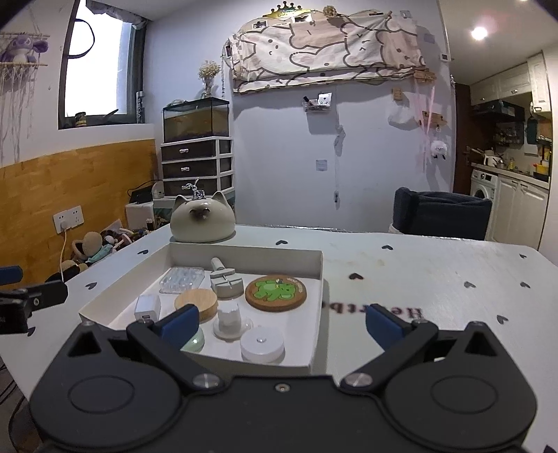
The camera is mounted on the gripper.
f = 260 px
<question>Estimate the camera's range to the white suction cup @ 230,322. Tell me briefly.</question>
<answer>Depth: 31.8 centimetres.</answer>
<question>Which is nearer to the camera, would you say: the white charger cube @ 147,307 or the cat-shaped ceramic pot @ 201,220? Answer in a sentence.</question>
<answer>Pretty sure it's the white charger cube.</answer>
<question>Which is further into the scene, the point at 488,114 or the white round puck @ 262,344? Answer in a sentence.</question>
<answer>That would be the point at 488,114.</answer>
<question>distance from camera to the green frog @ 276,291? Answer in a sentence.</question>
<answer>The depth is 41.0 centimetres.</answer>
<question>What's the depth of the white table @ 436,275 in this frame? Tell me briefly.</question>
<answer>Around 45.1 centimetres.</answer>
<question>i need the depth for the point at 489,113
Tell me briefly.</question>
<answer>Somewhere near 201.3 centimetres.</answer>
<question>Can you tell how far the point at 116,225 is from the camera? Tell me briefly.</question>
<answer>Looks like 118.2 centimetres.</answer>
